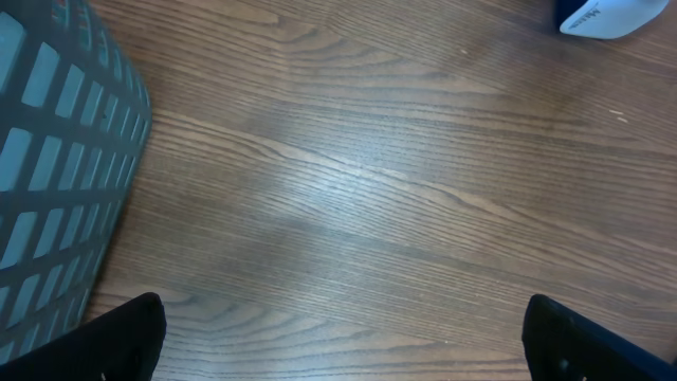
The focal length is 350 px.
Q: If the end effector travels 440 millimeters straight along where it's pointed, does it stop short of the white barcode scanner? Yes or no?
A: No
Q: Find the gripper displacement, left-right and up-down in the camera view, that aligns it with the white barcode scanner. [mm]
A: Right: 279 millimeters, up: 77 millimeters
